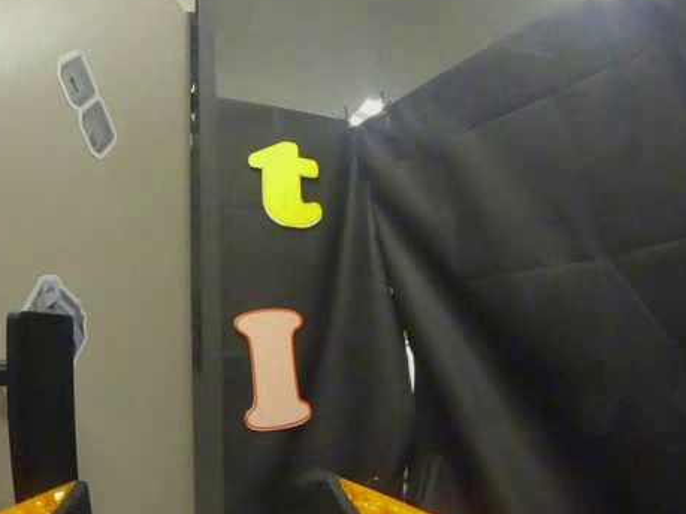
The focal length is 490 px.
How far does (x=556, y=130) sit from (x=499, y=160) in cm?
16.0

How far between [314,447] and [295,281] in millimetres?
469

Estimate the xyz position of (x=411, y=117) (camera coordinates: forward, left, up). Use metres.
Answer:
(1.251, -0.203, 0.422)

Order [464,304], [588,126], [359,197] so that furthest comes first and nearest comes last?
[359,197] > [464,304] > [588,126]

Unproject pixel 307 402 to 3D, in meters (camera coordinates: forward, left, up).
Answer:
(1.115, 0.075, -0.399)

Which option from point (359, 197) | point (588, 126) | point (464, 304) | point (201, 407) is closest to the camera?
point (201, 407)

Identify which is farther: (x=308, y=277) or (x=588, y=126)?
(x=308, y=277)

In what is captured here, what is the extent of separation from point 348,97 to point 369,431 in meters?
1.113

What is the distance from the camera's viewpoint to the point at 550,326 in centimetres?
85.9

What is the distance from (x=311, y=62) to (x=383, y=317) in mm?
888

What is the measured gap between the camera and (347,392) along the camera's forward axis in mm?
1177

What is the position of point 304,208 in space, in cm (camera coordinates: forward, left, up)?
(127.0, 10.0, 14.6)

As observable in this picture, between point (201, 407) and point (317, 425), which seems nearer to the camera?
point (201, 407)

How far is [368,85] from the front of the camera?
147.2cm

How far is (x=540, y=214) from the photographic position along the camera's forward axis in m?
0.903

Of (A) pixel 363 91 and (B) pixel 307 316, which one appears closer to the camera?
(B) pixel 307 316

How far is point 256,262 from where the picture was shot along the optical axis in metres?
1.144

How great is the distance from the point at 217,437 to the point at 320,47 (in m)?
1.381

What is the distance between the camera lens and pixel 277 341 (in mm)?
1105

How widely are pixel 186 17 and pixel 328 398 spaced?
100.7 centimetres

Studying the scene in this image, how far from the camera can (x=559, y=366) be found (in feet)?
2.717

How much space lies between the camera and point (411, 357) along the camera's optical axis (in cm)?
122.3

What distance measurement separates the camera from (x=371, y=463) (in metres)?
1.136
